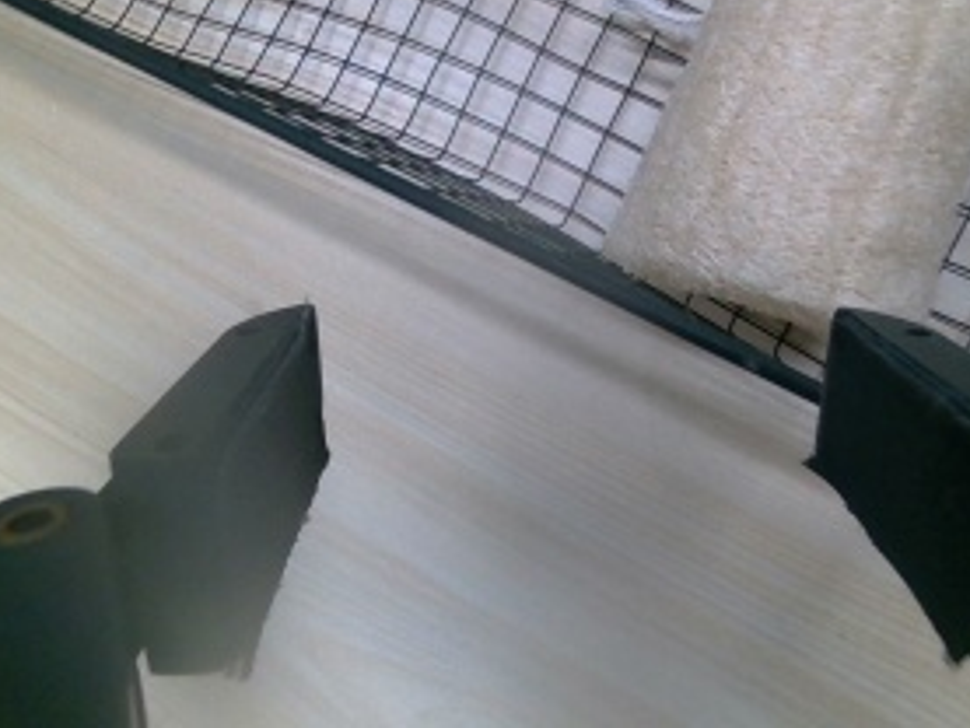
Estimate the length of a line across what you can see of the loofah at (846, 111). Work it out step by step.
True span ~ 5.4 cm
Edge pixels: (694, 47), (968, 164)
Apparent span = sqrt((968 - 694)**2 + (164 - 47)**2) = 298 px
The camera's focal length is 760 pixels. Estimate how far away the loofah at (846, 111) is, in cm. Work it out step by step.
Distance from the camera = focal length * true span / apparent span = 760 * 5.4 / 298 = 13.8 cm
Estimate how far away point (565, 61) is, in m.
0.208
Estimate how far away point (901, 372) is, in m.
0.080
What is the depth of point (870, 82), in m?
0.131
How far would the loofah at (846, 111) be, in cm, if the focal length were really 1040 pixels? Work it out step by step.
Distance from the camera = focal length * true span / apparent span = 1040 * 5.4 / 298 = 18.8 cm
